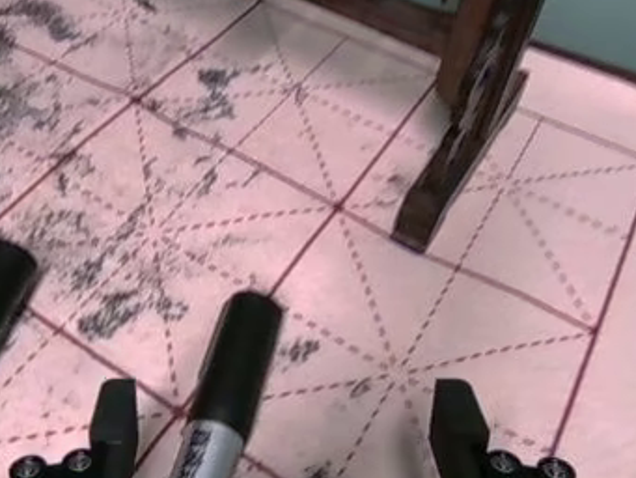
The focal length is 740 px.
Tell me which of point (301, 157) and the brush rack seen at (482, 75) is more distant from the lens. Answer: Point (301, 157) is further.
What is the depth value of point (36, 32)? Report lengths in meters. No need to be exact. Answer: Roughly 0.33 meters.
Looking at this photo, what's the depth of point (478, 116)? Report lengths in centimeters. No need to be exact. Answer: The depth is 27 centimeters.
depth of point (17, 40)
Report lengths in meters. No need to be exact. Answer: I'd say 0.33 meters.
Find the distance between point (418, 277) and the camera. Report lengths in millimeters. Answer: Close to 267 millimeters.
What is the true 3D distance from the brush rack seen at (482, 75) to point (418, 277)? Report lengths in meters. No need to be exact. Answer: About 0.07 meters.
